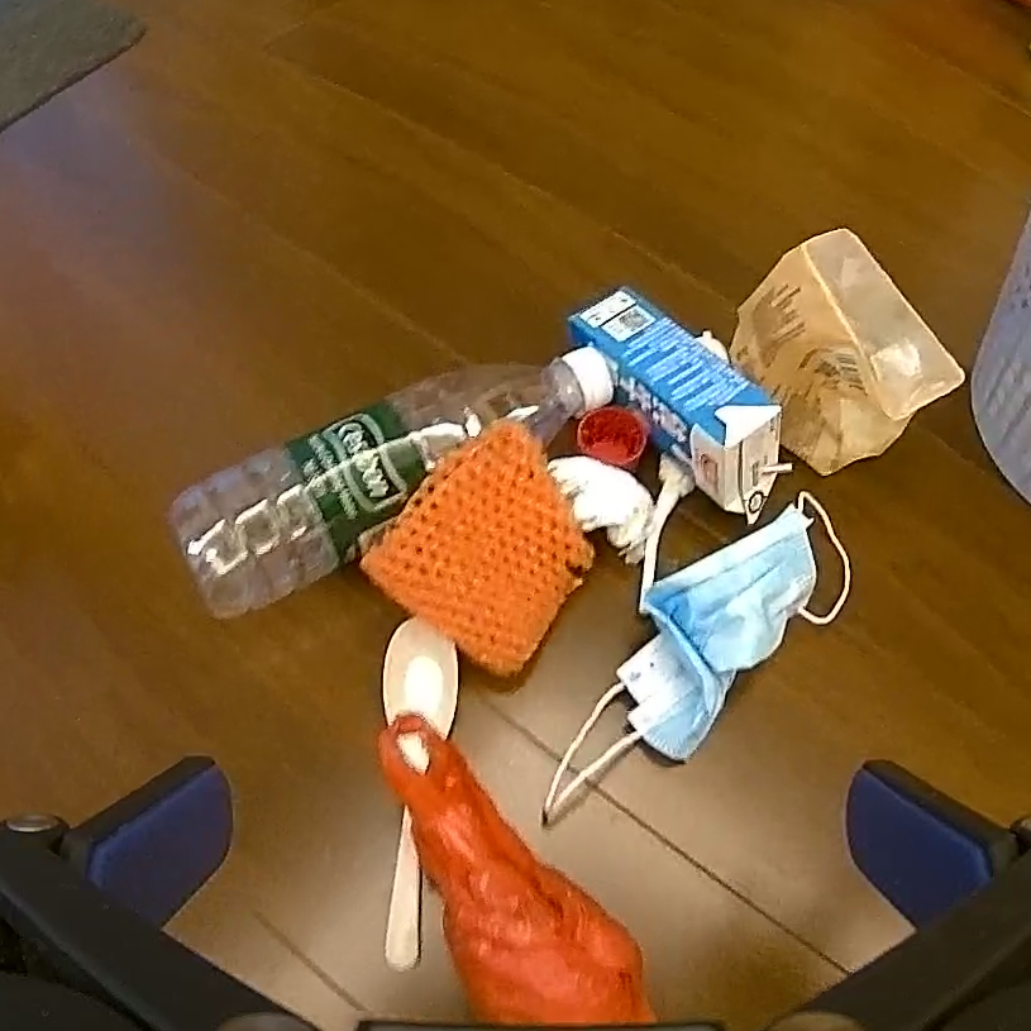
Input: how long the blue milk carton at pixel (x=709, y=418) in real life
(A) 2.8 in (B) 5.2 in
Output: B
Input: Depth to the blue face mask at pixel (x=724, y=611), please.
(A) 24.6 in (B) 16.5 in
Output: B
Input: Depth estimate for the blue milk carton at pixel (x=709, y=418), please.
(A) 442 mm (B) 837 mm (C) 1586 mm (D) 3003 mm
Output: A
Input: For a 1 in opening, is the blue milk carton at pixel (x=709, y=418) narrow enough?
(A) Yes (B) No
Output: B
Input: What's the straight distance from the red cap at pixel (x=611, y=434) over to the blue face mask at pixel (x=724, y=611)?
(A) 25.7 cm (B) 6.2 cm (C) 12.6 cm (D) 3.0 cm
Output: C
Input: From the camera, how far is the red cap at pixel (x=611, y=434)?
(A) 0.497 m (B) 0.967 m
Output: A
